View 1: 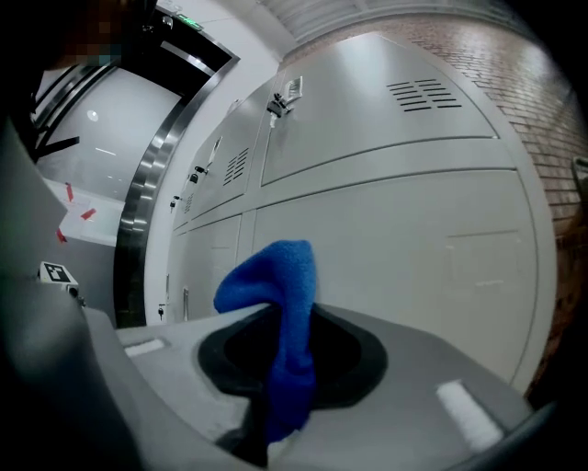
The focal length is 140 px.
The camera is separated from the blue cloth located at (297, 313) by 9.7 centimetres.
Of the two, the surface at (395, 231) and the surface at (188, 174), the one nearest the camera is the surface at (395, 231).
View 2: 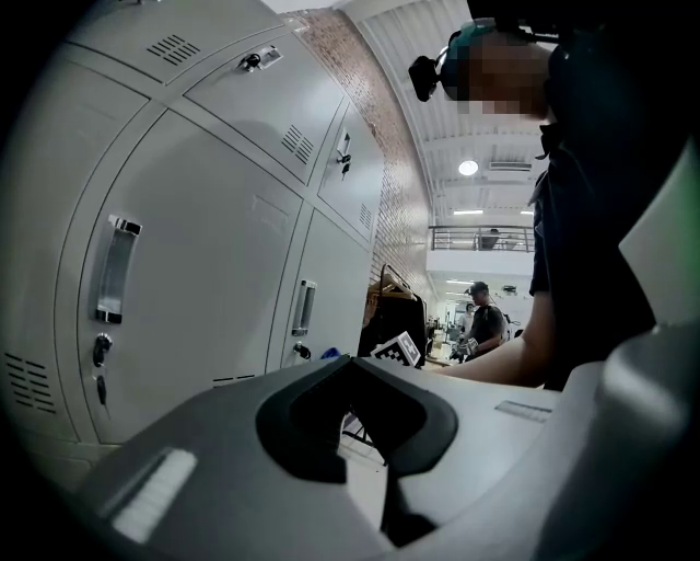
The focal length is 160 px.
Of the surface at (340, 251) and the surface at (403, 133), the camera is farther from the surface at (403, 133).
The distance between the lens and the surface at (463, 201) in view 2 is 466.1 centimetres.
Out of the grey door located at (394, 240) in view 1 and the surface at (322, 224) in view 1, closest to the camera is the grey door located at (394, 240) in view 1.
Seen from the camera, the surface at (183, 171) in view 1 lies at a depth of 56.7 centimetres.
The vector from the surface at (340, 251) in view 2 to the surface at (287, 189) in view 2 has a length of 20.0 centimetres.
